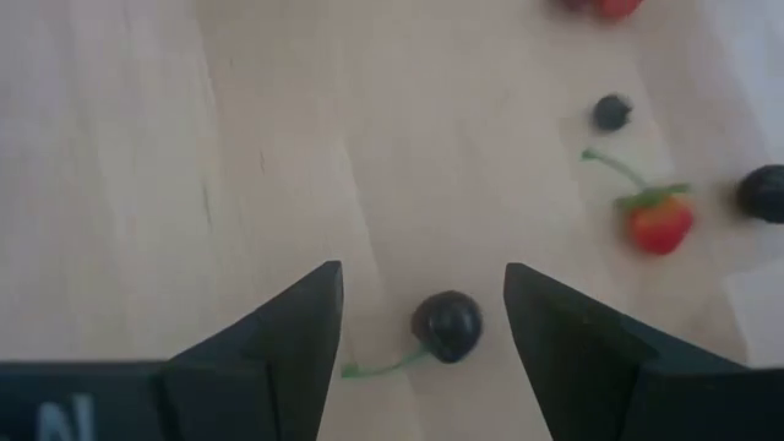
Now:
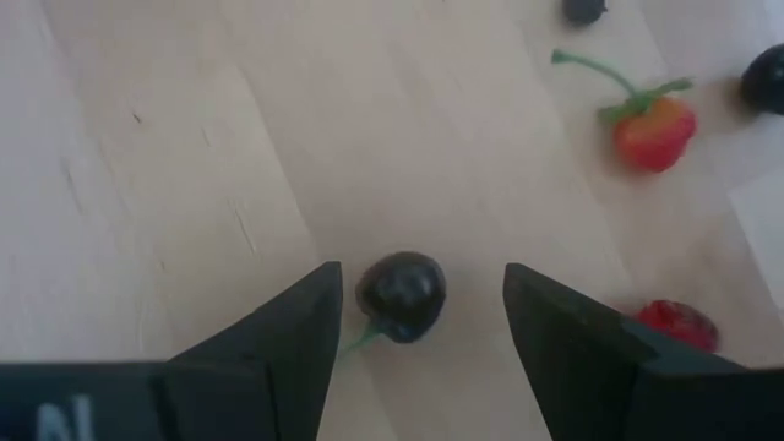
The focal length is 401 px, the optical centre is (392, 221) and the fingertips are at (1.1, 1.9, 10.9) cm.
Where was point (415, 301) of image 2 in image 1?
[457, 330]
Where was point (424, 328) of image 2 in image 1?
[464, 352]
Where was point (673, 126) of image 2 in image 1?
[675, 220]
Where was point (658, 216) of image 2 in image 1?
[660, 291]
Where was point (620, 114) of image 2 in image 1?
[633, 205]
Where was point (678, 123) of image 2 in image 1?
[679, 218]
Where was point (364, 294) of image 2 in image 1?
[419, 323]
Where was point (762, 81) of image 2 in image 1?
[751, 193]
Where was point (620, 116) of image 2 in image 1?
[633, 207]
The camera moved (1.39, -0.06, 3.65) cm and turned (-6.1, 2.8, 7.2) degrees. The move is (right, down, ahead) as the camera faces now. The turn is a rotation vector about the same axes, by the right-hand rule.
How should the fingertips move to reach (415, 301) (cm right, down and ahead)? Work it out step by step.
Match in image 1: (457, 330)
Lens distortion: small
Corrected for the turn = (457, 330) rotated by (6.1, -2.8, -7.2) degrees = (446, 277)
Shift in x = 446 − 415 = 31 px
Pixels from centre = 446 − 392 = 54 px
Depth = (focal length × move right − pixels from centre × move ahead) / shift = (401 × 1.39 − 54 × 3.65) / 31 = (557.39 − 197.1) / 31 = 360.29 / 31 = 11.6 cm
Right of the camera = (x − centre x) × depth / focal length = (415 − 392) × 11.6 / 401 = 0.7 cm
Down from the camera = (y − centre y) × depth / focal length = (301 − 221) × 11.6 / 401 = 2.3 cm
Offset = (right, down, depth) − fingertips = (0.7, 2.3, 11.6) − (1.1, 1.9, 10.9) = (-0.4, 0.4, 0.7) cm
Is that point where the fingertips would close? yes
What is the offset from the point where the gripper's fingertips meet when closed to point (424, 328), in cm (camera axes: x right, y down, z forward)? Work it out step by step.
Match in image 1: (464, 352)
Lens distortion: small
Corrected for the turn = (464, 352) rotated by (6.1, -2.8, -7.2) degrees = (455, 297)
Shift in x = 455 − 424 = 31 px
Pixels from centre = 455 − 392 = 63 px
Depth = (focal length × move right − pixels from centre × move ahead) / shift = (401 × 1.39 − 63 × 3.65) / 31 = (557.39 − 229.95) / 31 = 327.44 / 31 = 10.6 cm
Right of the camera = (x − centre x) × depth / focal length = (424 − 392) × 10.6 / 401 = 0.8 cm
Down from the camera = (y − centre y) × depth / focal length = (328 − 221) × 10.6 / 401 = 2.8 cm
Offset = (right, down, depth) − fingertips = (0.8, 2.8, 10.6) − (1.1, 1.9, 10.9) = (-0.3, 0.9, -0.3) cm
Is that point where the fingertips would close? yes
